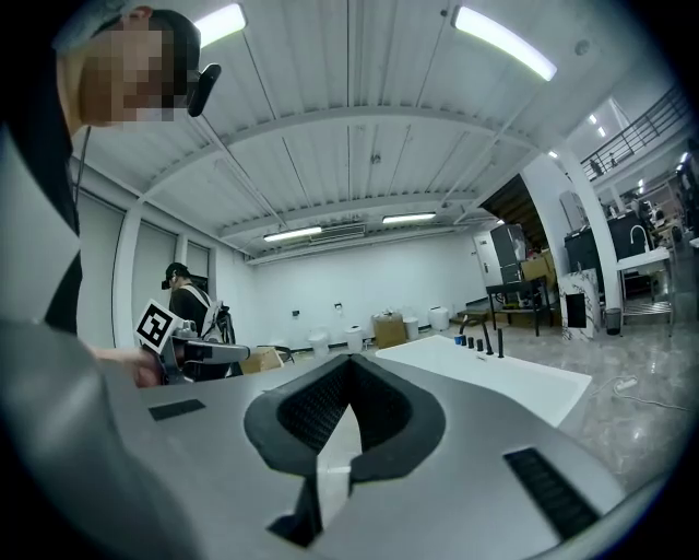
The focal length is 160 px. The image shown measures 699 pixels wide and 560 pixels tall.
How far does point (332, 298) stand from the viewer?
4275mm

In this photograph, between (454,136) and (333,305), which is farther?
(333,305)

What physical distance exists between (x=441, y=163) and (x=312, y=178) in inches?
80.77

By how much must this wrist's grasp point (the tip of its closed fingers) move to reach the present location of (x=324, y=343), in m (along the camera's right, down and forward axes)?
(-0.588, 1.540, 3.504)

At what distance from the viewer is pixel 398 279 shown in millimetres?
4340

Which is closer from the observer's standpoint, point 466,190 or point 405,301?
point 466,190

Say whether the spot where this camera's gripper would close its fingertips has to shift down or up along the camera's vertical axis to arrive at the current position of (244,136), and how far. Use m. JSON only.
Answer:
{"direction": "up", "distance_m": 1.415}

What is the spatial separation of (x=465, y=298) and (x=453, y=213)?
94.81 inches

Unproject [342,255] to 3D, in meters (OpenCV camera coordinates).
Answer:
(-0.229, -0.524, 4.461)

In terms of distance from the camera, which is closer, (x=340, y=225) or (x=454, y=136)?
(x=454, y=136)

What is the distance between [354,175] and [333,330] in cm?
352.2

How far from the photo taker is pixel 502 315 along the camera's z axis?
8.747ft

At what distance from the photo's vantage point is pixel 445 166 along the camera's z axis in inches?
88.02

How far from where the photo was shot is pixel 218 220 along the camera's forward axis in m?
2.588

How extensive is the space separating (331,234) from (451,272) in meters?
3.528

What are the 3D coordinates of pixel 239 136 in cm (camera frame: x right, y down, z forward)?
(-111.1, -138.4, 117.6)

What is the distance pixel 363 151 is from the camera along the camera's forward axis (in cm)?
185.7

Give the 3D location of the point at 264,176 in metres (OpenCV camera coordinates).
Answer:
(-1.191, -1.357, 1.948)

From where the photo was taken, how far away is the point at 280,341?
159.60 inches

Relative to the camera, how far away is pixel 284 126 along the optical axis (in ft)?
3.852

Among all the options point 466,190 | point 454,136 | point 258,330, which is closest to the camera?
point 454,136

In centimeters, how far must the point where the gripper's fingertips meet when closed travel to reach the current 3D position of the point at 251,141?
198.7

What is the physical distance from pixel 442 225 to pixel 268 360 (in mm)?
5045

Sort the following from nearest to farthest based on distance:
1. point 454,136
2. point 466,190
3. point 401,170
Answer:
1. point 454,136
2. point 401,170
3. point 466,190

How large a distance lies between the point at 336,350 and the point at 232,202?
3795 millimetres

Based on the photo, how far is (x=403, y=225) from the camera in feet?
14.771

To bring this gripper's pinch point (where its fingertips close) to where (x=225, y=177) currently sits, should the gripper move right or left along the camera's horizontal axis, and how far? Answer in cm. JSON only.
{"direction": "left", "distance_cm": 167.9}
